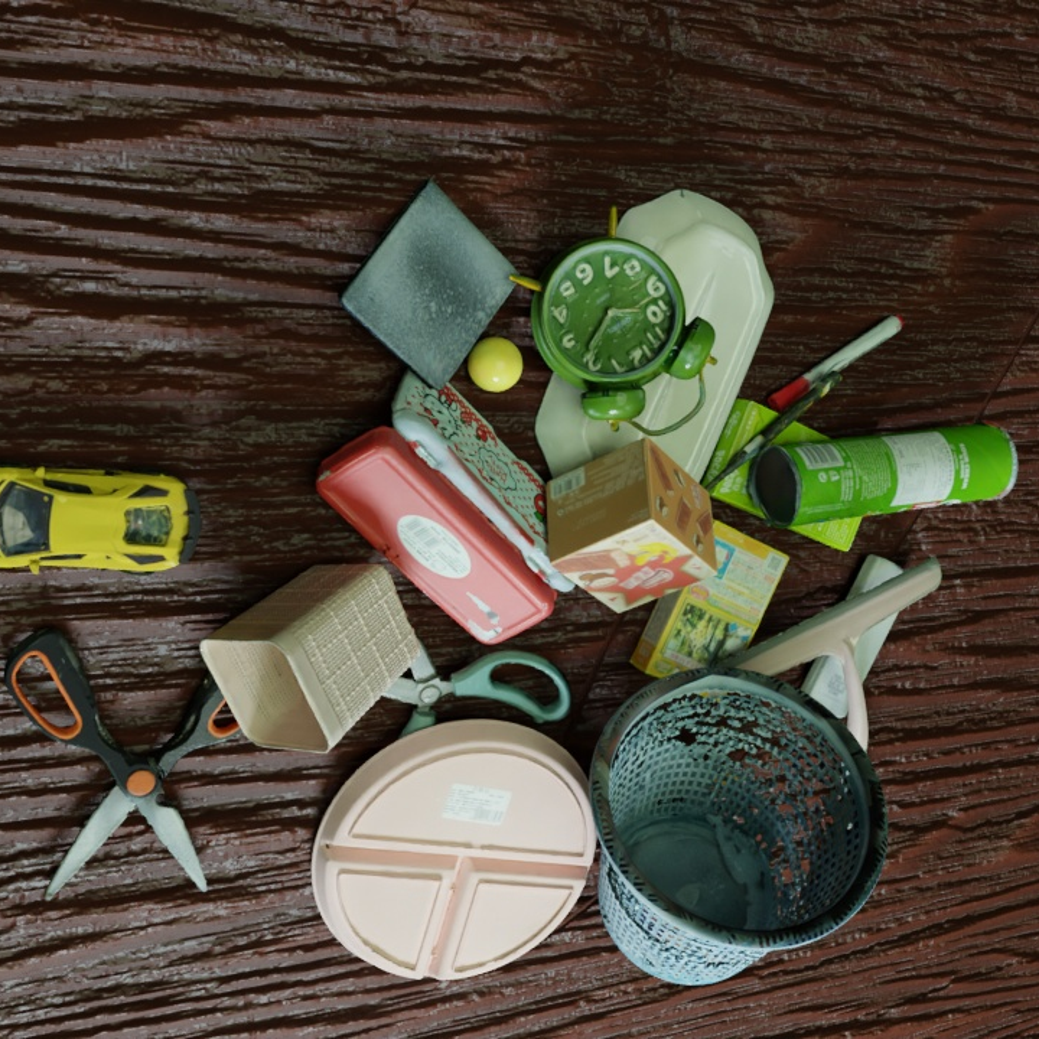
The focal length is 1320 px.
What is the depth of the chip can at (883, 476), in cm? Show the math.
Opposite edges: (747, 488), (1018, 459)
True size across the line of sight ≈ 22.9 cm
Apparent size = √((1018 - 747)² + (488 - 459)²) = 273 px
Distance from the camera = focal length × true size / apparent size = 1320 × 22.9 / 273 = 110.7 cm
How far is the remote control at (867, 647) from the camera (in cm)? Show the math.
Opposite edges: (893, 562), (821, 705)
True size across the line of sight ≈ 14.6 cm
Apparent size = √((893 - 821)² + (705 - 562)²) = 160 px
Distance from the camera = focal length × true size / apparent size = 1320 × 14.6 / 160 = 120.5 cm
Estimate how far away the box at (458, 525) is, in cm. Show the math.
Opposite edges: (362, 435), (551, 613)
True size across the line of sight ≈ 19.3 cm
Apparent size = √((551 - 362)² + (613 - 435)²) = 260 px
Distance from the camera = focal length × true size / apparent size = 1320 × 19.3 / 260 = 98.0 cm
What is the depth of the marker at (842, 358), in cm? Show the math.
Opposite edges: (769, 407), (900, 319)
True size across the line of sight ≈ 13.5 cm
Apparent size = √((900 - 769)² + (407 - 319)²) = 158 px
Distance from the camera = focal length × true size / apparent size = 1320 × 13.5 / 158 = 112.8 cm
